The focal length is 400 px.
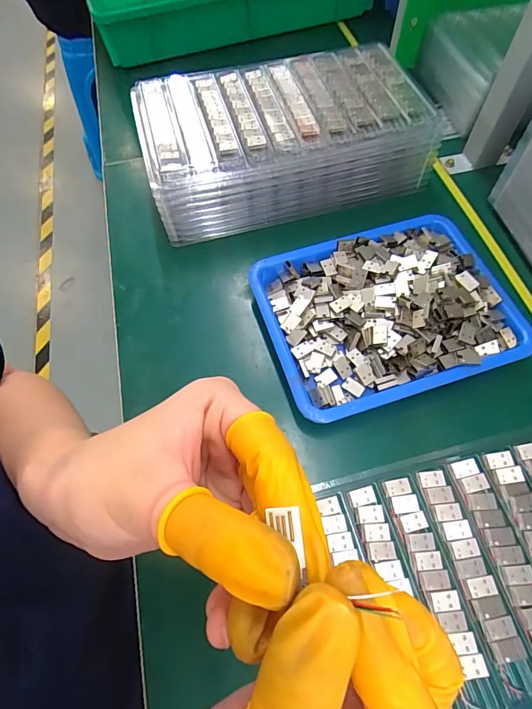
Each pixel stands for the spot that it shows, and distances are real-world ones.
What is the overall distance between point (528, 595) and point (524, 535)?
0.039m

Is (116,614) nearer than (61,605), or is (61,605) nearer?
(61,605)

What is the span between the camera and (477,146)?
45.5 cm

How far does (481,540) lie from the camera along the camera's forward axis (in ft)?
0.936

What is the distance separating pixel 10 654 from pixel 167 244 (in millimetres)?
368

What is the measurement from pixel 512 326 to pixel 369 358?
0.128 metres

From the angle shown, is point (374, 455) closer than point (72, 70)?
Yes

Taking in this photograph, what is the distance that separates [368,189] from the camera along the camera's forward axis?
0.437 metres

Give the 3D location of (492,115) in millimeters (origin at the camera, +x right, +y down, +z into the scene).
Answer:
(241, -255, 427)

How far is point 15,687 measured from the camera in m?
0.184

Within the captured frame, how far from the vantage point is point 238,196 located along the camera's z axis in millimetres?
403

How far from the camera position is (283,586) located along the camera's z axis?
3.64 inches

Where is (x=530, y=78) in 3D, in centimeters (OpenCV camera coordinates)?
(25.9, -27.1, 39.3)

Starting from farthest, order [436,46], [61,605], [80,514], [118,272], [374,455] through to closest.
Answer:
[436,46], [118,272], [374,455], [61,605], [80,514]

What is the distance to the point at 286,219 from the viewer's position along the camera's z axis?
447 mm

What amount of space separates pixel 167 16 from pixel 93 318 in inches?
38.69

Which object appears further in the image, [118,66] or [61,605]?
[118,66]

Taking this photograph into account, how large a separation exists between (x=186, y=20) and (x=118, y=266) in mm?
428

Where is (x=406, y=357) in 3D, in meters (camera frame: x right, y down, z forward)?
(0.119, 0.002, 0.339)

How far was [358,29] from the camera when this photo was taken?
2.100ft

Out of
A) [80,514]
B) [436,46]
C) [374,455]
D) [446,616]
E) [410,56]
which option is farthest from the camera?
[410,56]

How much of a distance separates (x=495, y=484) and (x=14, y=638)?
1.048 ft

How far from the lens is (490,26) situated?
1.655ft
